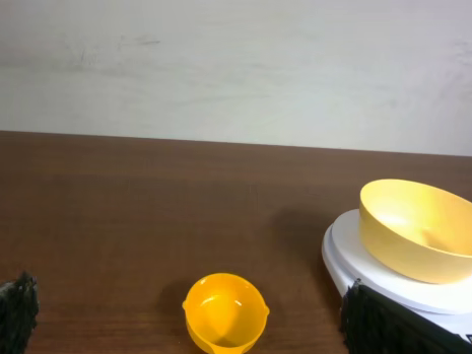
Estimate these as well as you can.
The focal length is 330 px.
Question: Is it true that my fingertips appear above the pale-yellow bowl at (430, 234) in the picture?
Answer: no

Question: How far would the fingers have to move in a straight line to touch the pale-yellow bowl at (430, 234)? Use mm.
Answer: around 347 millimeters

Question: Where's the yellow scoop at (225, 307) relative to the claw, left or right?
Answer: right

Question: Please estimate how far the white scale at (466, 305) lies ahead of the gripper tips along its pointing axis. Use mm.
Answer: around 134 millimeters

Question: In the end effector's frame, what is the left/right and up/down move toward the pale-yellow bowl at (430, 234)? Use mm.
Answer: 245 millimeters to the right and 125 millimeters down

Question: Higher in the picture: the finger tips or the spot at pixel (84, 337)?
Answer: the finger tips

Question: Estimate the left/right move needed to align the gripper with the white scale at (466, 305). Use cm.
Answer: 23.3 centimeters to the right

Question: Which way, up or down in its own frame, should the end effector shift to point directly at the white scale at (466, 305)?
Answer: down

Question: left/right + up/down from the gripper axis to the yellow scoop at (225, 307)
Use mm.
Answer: 27 millimeters to the right and 149 millimeters down

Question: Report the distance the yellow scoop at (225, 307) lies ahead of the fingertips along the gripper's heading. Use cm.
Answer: around 13.6 centimeters

